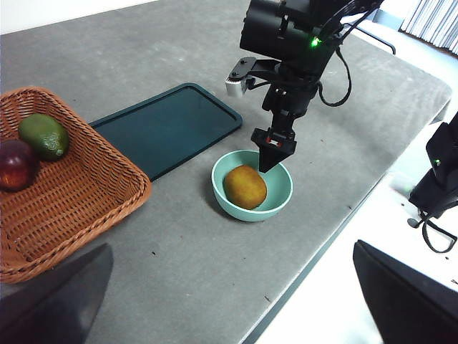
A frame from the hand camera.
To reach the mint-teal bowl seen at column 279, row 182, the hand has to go right.
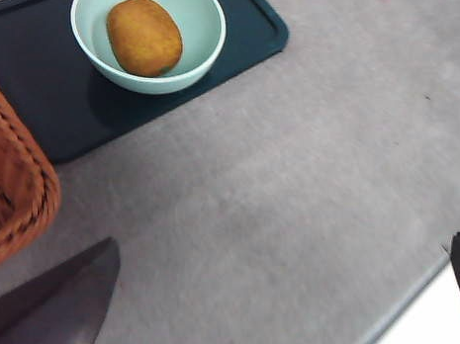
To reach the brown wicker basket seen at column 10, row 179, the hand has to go left.
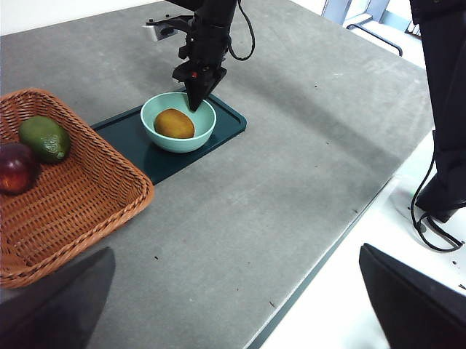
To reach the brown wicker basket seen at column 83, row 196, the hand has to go left.
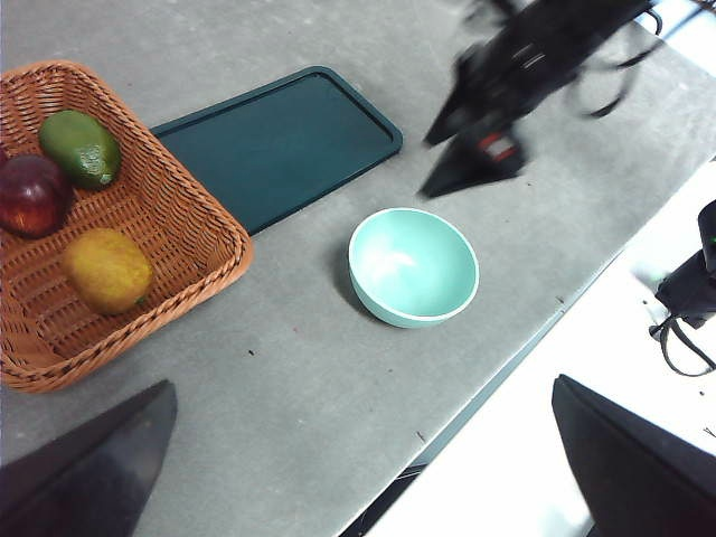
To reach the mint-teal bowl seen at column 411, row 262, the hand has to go right.
